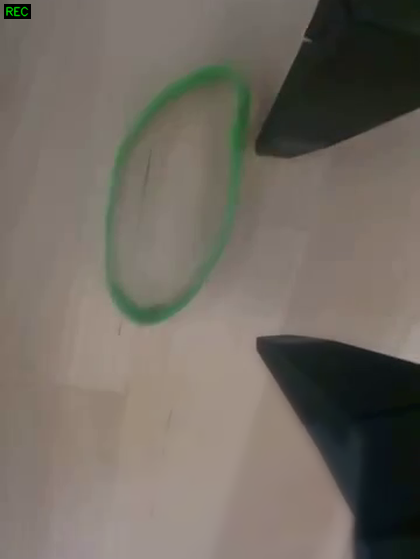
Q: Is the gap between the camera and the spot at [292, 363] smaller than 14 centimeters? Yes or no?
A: yes
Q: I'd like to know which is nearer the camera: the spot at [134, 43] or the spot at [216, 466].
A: That would be the spot at [134, 43].
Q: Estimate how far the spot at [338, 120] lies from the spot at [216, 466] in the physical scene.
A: The distance is about 12 centimeters.
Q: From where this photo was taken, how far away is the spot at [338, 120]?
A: The camera is 9 centimeters from the spot at [338, 120].
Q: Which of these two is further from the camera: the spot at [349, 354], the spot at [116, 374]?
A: That's the spot at [116, 374].
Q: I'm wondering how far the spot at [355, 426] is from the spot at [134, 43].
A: That's roughly 10 centimeters.
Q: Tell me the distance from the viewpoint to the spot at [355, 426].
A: 5 centimeters, roughly.
